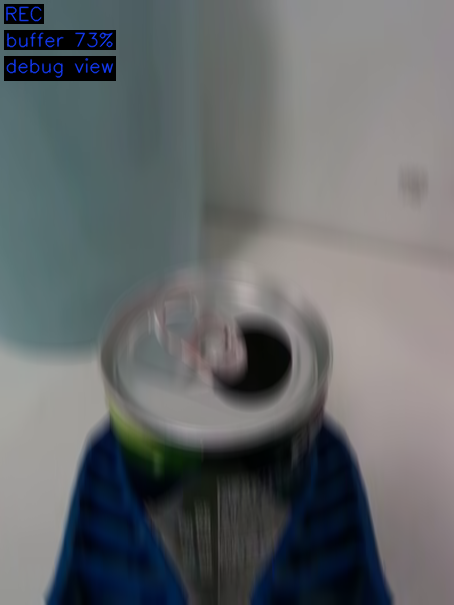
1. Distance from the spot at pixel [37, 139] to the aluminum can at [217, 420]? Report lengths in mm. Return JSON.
{"estimate_mm": 124}
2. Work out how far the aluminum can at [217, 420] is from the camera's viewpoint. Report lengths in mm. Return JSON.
{"estimate_mm": 99}
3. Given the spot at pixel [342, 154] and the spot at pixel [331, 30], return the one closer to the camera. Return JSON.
{"estimate": "spot at pixel [331, 30]"}
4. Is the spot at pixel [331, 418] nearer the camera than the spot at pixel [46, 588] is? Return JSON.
{"estimate": false}
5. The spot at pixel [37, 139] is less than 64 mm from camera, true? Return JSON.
{"estimate": false}
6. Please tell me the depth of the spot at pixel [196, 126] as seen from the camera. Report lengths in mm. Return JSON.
{"estimate_mm": 219}
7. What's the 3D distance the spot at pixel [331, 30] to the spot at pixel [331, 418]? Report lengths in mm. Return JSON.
{"estimate_mm": 199}
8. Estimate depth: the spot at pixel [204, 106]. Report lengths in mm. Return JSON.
{"estimate_mm": 282}
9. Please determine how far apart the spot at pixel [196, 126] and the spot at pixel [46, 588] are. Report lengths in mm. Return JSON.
{"estimate_mm": 203}
